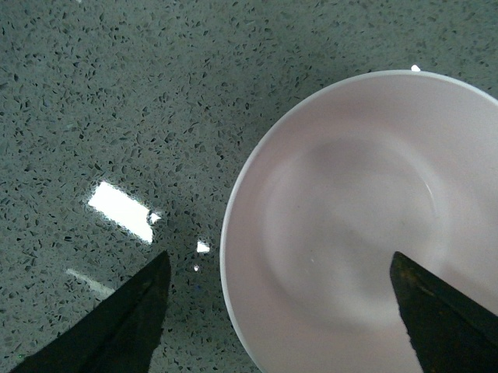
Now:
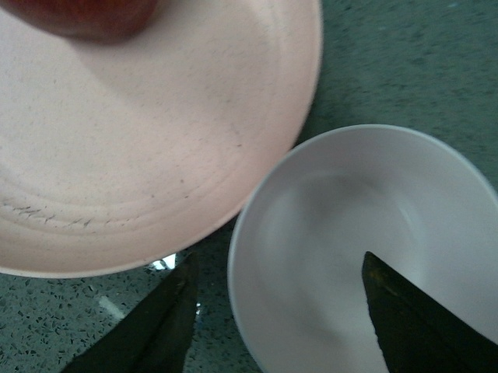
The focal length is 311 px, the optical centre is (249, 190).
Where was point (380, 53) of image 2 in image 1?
out of view
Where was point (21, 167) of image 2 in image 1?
out of view
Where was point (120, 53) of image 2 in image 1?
out of view
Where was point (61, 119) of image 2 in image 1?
out of view
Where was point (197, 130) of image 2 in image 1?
out of view
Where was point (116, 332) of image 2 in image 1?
on the gripper
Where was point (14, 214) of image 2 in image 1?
out of view
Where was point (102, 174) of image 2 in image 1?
out of view
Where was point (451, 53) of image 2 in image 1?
out of view
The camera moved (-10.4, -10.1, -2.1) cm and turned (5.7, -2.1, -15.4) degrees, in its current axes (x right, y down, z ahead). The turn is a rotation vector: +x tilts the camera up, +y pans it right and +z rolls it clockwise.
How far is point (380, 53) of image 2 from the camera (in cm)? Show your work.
In image 1: out of view, so can't triangulate
Depth ≈ 17.7 cm
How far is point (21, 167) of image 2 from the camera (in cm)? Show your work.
In image 1: out of view, so can't triangulate
Depth ≈ 15.7 cm
